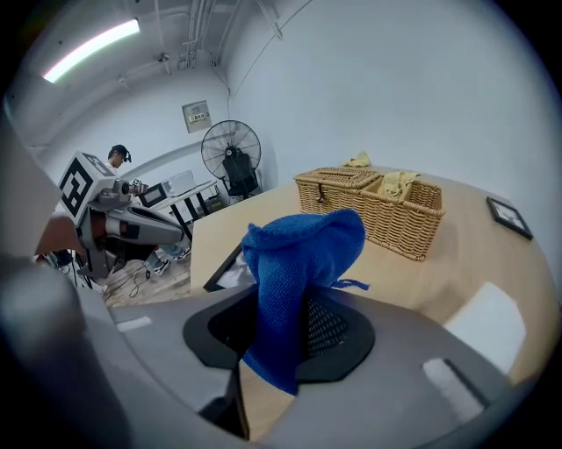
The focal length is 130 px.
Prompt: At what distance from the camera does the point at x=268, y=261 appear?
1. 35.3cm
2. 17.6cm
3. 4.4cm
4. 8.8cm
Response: 4. 8.8cm

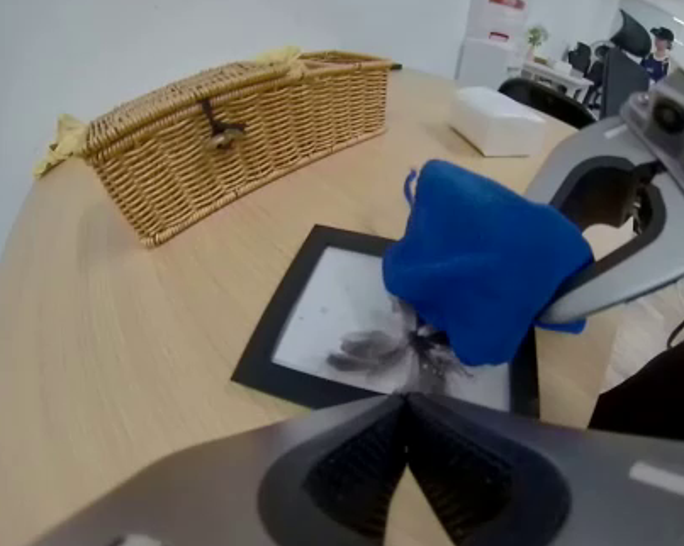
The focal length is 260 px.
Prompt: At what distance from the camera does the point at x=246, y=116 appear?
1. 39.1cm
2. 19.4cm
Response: 2. 19.4cm

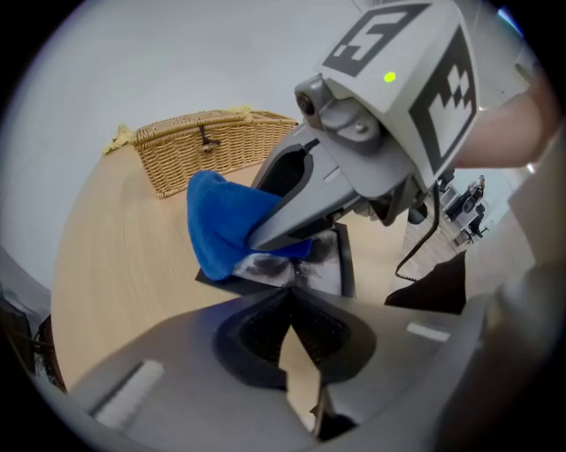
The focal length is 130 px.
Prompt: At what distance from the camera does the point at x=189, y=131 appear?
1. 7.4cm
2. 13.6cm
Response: 2. 13.6cm

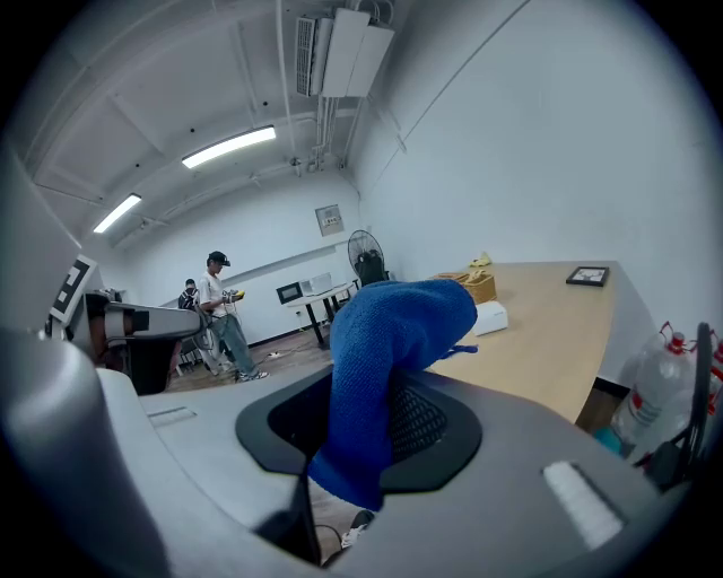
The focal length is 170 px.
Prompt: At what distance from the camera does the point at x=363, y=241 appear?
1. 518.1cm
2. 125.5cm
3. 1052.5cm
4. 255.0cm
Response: 4. 255.0cm

